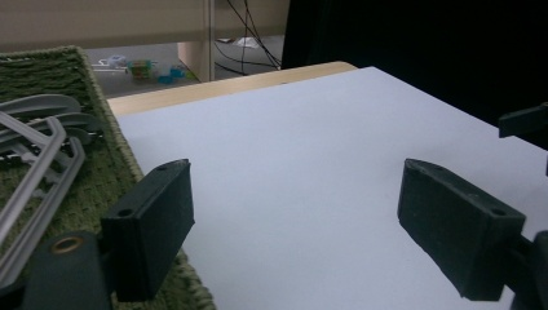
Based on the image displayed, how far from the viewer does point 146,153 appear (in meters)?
0.359

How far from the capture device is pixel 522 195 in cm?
38.2

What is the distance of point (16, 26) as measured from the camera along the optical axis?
1246mm

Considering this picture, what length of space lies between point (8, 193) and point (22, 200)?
82mm

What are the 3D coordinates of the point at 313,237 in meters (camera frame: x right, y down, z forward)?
(0.041, 0.085, 0.292)

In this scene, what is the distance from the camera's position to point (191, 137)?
39.5cm

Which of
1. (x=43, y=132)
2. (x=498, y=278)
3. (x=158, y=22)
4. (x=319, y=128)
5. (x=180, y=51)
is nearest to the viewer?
(x=498, y=278)

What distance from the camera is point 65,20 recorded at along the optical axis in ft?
4.356

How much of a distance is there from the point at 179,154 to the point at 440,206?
13.08 inches

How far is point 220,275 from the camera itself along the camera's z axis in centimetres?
24.7

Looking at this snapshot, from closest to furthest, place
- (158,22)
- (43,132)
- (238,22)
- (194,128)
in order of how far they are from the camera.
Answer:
1. (43,132)
2. (194,128)
3. (158,22)
4. (238,22)

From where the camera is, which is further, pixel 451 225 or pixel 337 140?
pixel 337 140

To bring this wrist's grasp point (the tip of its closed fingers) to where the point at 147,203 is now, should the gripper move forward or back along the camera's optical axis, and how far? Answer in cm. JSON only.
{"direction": "back", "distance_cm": 4.4}

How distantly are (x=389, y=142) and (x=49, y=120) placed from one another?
441 mm

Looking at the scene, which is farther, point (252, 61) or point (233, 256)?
point (252, 61)

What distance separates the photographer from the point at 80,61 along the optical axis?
0.964ft

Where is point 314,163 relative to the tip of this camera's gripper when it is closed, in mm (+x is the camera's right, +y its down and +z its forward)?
(46, 4, 270)

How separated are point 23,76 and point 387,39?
4.061 feet

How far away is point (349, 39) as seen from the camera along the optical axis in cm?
137.6

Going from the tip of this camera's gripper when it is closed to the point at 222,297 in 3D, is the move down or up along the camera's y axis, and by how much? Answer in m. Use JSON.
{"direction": "down", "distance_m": 0.112}

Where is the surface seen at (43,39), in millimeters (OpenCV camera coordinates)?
(-1098, -552, 1324)

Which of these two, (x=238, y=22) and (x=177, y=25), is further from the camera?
(x=238, y=22)

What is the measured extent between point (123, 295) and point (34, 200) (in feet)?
0.945

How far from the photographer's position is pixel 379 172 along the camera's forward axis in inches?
15.21

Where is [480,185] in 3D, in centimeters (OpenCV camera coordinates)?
(28.8, 4.2, 39.0)

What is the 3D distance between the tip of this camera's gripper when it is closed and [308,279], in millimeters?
178

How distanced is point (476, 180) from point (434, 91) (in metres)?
0.787
